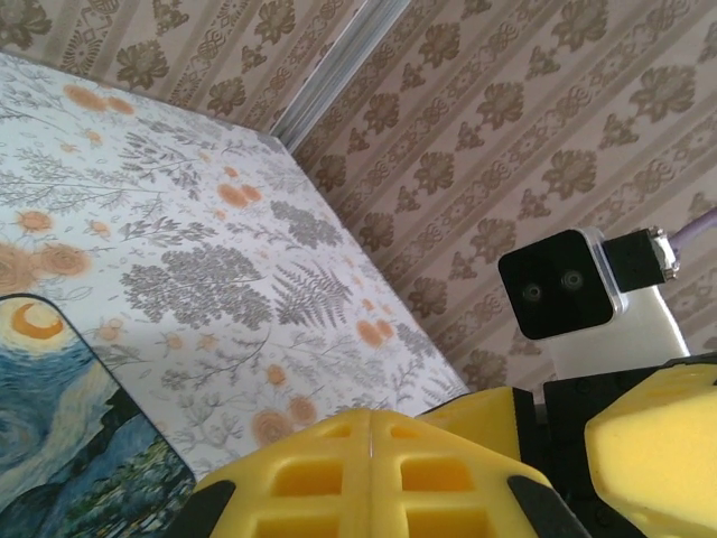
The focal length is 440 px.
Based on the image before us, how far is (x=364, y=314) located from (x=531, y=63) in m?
0.417

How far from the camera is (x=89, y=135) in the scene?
1.409 ft

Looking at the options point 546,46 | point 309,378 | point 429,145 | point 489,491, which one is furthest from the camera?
point 429,145

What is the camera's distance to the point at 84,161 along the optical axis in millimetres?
400

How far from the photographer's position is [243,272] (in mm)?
451

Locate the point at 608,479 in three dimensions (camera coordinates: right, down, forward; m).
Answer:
(0.050, 0.043, 0.088)

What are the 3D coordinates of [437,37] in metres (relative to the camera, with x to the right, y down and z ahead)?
(0.116, -0.358, 0.669)

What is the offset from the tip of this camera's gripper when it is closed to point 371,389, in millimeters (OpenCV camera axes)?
(8, 93, 371)

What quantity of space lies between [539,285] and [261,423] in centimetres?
24.6

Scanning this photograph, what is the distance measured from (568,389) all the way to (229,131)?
61.4cm

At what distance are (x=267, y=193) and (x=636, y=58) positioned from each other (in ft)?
1.655

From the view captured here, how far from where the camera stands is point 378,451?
2.82 inches

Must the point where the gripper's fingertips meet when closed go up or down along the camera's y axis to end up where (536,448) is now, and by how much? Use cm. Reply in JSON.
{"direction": "down", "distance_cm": 3.5}

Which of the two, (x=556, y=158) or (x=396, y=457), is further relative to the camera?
(x=556, y=158)

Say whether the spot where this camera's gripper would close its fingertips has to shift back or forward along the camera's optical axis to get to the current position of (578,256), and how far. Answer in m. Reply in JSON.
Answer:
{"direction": "forward", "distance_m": 0.081}

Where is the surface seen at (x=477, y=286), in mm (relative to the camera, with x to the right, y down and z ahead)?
(172, 25, 652)

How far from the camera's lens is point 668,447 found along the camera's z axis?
0.089 metres

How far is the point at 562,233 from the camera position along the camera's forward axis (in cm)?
17.9

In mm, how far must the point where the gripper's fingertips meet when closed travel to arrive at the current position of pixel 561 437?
110

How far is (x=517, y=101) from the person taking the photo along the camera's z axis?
613 mm

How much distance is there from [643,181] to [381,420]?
0.591m

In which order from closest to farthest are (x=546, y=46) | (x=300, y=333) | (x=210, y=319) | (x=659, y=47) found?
(x=210, y=319)
(x=300, y=333)
(x=659, y=47)
(x=546, y=46)

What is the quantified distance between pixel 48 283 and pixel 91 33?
353mm

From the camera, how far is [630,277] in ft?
0.552

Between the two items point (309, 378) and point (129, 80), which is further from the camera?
point (129, 80)

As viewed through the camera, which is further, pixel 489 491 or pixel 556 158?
pixel 556 158

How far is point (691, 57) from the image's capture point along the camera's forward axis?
51.2 cm
